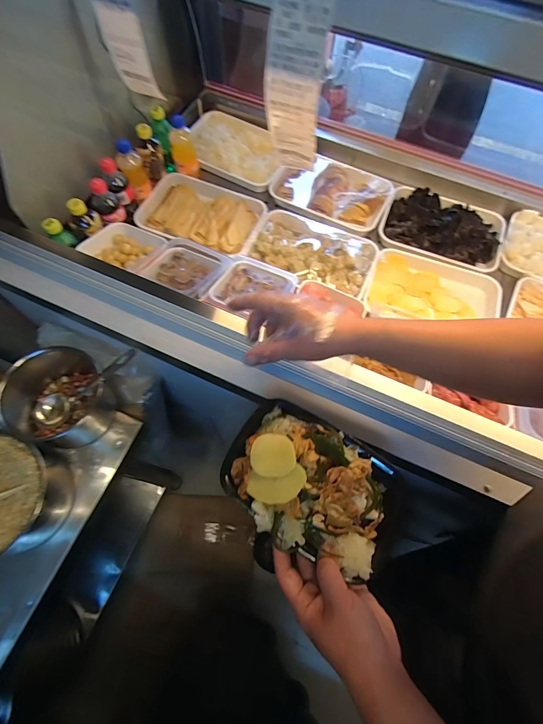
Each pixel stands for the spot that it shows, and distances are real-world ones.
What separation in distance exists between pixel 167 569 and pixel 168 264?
100.4 centimetres

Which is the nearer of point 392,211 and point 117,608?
point 392,211

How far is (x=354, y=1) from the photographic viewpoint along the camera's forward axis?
293mm

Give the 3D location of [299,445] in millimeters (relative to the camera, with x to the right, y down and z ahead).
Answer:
(33, 99, 416)

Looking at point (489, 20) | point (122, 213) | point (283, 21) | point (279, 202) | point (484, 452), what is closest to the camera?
point (489, 20)

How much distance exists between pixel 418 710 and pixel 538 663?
113 mm

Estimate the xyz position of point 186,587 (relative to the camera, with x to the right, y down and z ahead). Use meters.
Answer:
(-0.278, 0.742, 1.153)

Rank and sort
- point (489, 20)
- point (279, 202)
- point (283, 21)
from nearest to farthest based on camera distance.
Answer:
1. point (489, 20)
2. point (283, 21)
3. point (279, 202)

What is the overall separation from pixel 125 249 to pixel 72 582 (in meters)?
1.043

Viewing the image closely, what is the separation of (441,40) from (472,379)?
334 mm

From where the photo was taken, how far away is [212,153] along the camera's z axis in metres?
0.992

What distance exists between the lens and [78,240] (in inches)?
30.52

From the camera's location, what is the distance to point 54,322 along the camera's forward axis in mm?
677

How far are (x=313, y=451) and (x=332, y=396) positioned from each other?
144 millimetres

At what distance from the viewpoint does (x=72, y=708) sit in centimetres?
90.6

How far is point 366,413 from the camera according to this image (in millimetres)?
530

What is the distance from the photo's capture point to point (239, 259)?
0.788 m

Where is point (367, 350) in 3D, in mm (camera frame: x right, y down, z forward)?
(117, -14, 425)

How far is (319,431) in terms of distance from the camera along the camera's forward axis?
44.0 cm

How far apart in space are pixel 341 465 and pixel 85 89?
1.371 m

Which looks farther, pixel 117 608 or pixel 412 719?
pixel 117 608

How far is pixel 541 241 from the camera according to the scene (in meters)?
0.888
